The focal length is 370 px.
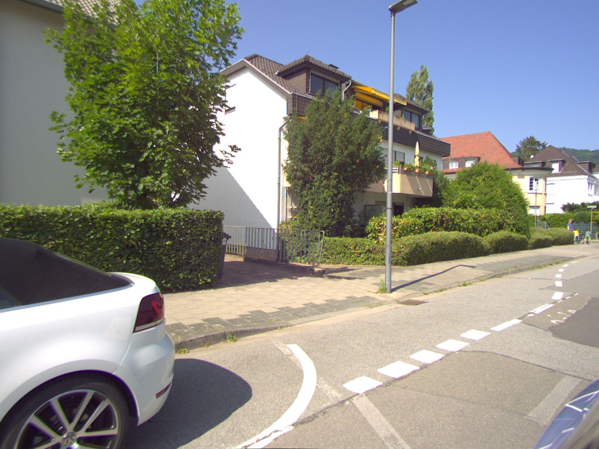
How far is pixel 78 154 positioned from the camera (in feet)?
21.7

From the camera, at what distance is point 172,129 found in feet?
23.5

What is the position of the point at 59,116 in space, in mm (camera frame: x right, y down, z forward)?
(-4588, -1982, 6836)

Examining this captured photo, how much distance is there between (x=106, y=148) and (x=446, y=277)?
8.70 meters

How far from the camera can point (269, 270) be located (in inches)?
385

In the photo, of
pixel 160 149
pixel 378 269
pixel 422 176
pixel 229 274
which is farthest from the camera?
pixel 422 176

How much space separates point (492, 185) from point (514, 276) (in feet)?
36.1

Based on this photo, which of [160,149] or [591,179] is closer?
[160,149]

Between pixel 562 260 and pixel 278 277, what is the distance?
42.5ft

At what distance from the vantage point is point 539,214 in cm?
3700

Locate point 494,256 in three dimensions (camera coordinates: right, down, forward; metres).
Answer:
(7.82, 1.23, 15.46)

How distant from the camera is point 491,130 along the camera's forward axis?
158 ft

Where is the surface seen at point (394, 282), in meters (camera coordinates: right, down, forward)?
(2.26, 1.33, 9.06)

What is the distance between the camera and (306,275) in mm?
9271

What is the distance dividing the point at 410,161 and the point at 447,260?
10164 mm

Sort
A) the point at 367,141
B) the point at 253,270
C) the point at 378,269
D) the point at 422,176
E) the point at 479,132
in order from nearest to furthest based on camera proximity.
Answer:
the point at 253,270
the point at 378,269
the point at 367,141
the point at 422,176
the point at 479,132

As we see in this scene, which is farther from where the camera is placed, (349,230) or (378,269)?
(349,230)

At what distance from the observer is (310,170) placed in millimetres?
13907

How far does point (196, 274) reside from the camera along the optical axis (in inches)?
279

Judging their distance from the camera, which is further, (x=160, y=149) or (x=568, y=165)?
(x=568, y=165)

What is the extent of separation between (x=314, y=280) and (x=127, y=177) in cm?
461

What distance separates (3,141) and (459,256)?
15.1 meters

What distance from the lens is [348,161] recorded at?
1394 cm
